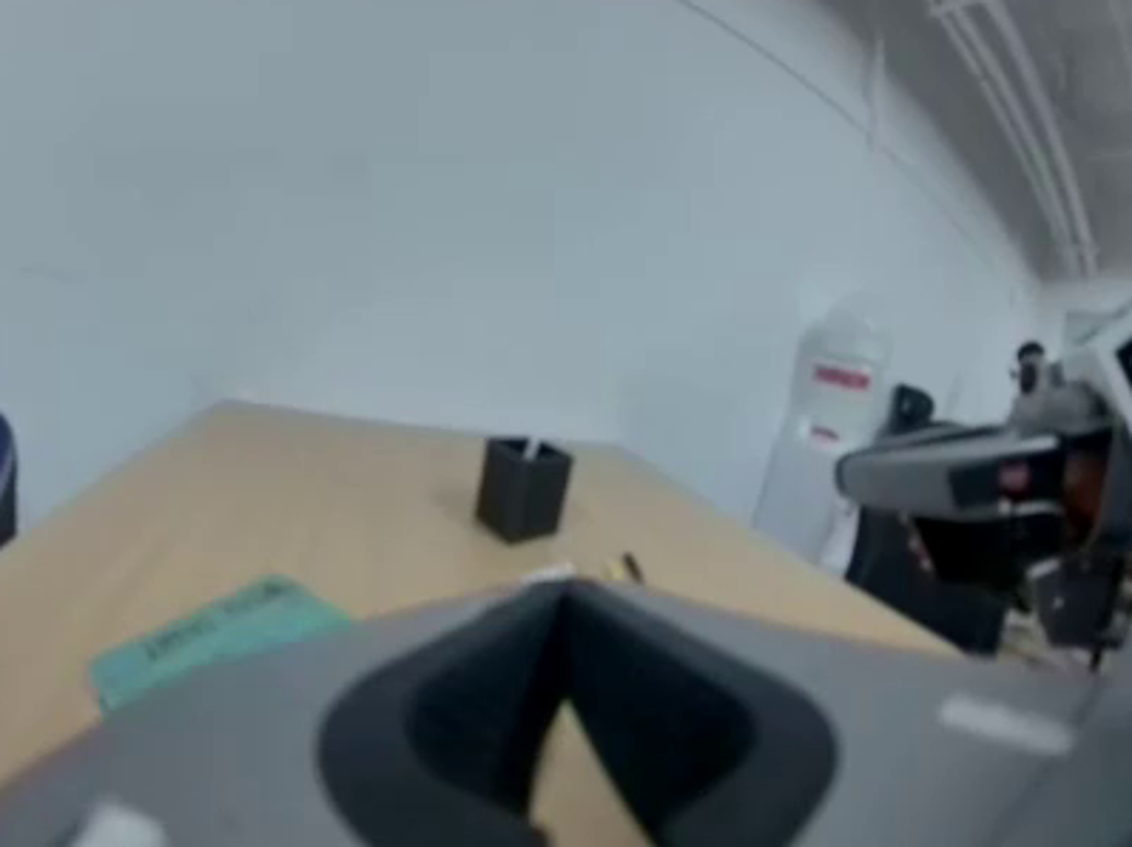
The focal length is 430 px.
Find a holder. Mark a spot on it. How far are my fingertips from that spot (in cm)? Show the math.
Where the fingertips would meet: at (588, 565), depth ~ 11.0 cm
Holder: at (524, 487), depth ~ 50.5 cm
Forward = object depth - fingertip depth = 50.5 - 11.0 = 39.5 cm
Right of the fingertips ~ -4.9 cm
Down from the fingertips ~ 9.0 cm
Straight-line distance = sqrt(forward**2 + right**2 + down**2) = sqrt(39.5**2 + (-4.9)**2 + 9.0**2) = 40.8 cm
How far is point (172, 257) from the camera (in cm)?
68.9
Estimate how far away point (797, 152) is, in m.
1.26
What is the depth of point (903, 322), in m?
1.67
